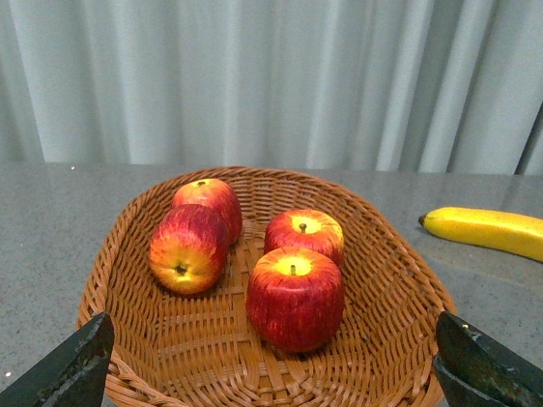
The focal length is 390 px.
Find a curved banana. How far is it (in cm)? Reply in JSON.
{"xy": [511, 232], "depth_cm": 41.3}
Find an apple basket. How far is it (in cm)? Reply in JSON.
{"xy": [193, 374], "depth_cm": 25.4}
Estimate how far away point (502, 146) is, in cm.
62.3
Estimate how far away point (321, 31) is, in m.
0.562
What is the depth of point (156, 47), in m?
0.583
